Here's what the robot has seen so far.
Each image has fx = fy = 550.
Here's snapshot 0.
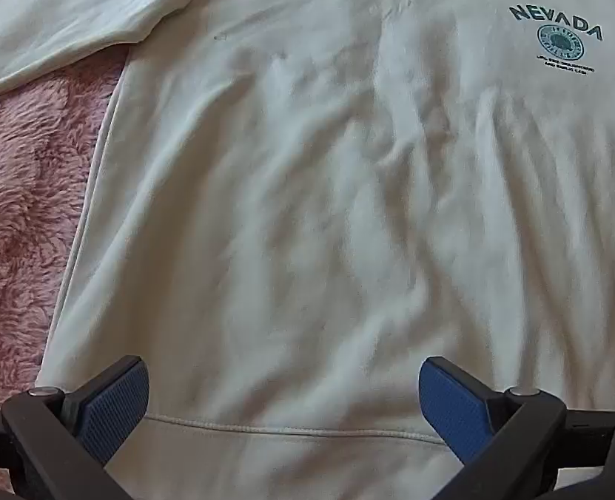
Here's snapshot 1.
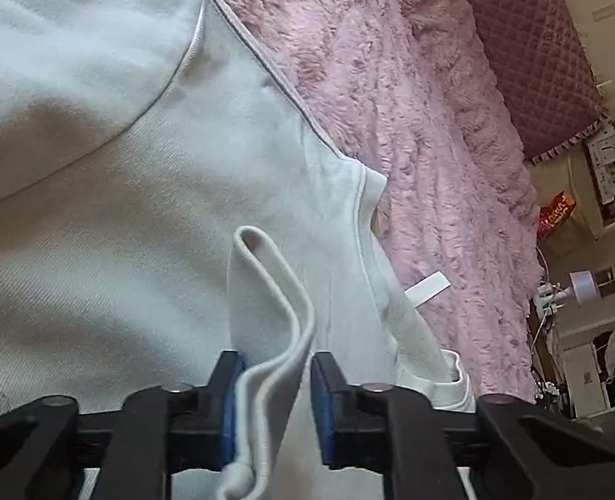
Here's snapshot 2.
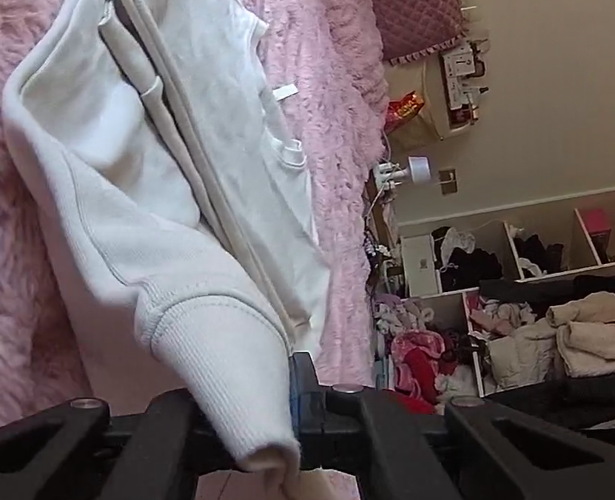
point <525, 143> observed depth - 275.5 centimetres
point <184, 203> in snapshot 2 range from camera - 34.0 centimetres
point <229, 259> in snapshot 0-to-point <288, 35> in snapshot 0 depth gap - 8.9 centimetres
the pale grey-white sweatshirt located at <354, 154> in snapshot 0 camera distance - 36.4 centimetres
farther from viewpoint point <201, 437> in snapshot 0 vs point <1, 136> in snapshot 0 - Point <1, 136> in snapshot 0
